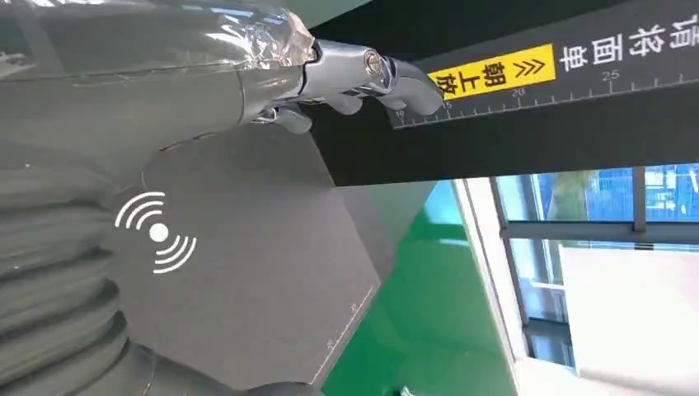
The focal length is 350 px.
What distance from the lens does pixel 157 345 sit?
17.2cm

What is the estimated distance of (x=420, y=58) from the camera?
0.638 feet

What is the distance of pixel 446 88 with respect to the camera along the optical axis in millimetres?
197
